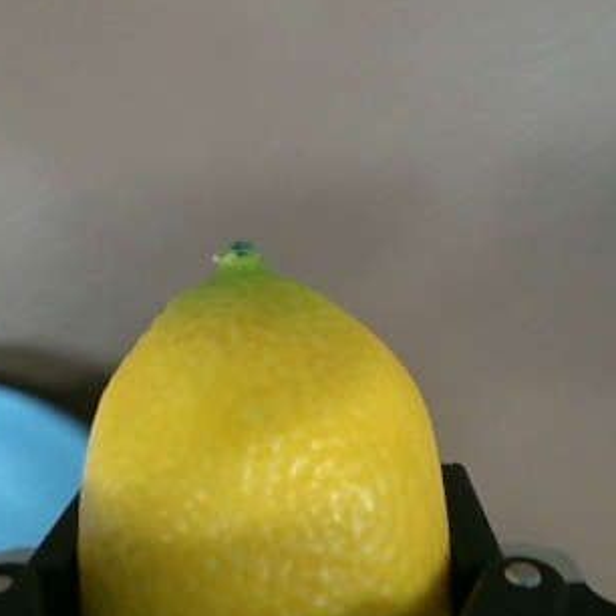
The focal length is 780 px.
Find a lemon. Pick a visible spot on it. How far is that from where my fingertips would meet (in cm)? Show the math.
Where the fingertips would meet: pixel (281, 492), depth ≈ 16.4 cm
Lemon: pixel (262, 526), depth ≈ 11.5 cm
Forward = object depth - fingertip depth = 11.5 - 16.4 = -4.9 cm
Right of the fingertips ≈ 0.0 cm
Down from the fingertips ≈ -1.3 cm
Distance = sqrt(forward^2 + right^2 + down^2) = sqrt((-4.9)^2 + 0.0^2 + (-1.3)^2) = 5.1 cm
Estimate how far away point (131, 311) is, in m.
0.282
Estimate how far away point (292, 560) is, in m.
0.114
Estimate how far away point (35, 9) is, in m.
0.274
